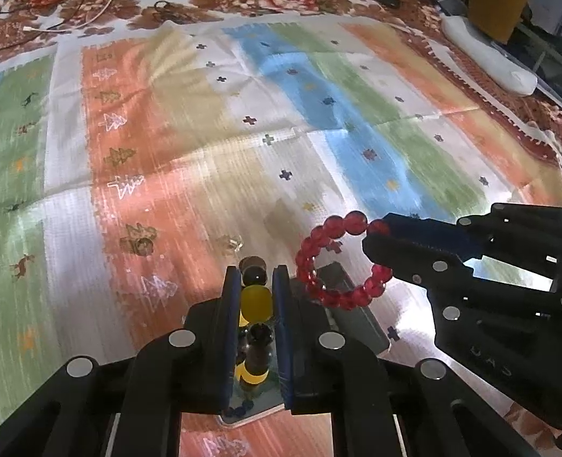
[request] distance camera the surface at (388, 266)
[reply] 159 mm.
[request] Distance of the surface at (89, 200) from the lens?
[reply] 321 mm.
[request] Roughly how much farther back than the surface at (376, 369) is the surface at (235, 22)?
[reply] 580 mm.
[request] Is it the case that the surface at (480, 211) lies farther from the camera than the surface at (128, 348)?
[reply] Yes.
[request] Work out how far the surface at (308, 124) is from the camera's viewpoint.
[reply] 469 mm.
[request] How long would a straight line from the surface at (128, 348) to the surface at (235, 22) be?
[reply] 702 mm.
